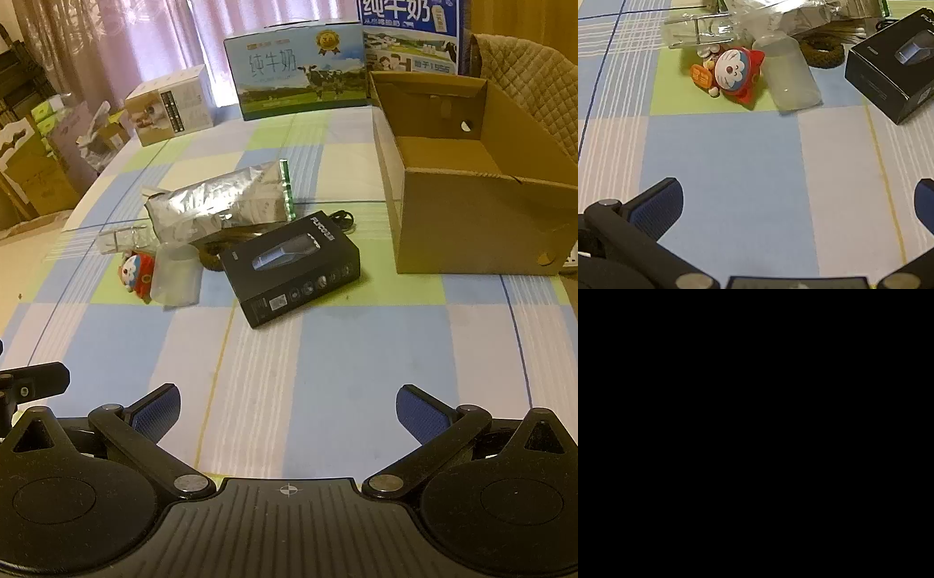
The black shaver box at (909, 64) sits 31 cm from the camera.
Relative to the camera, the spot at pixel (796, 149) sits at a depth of 32 cm.
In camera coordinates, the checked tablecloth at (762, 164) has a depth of 32 cm.
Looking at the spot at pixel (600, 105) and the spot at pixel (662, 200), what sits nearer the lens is the spot at pixel (662, 200).
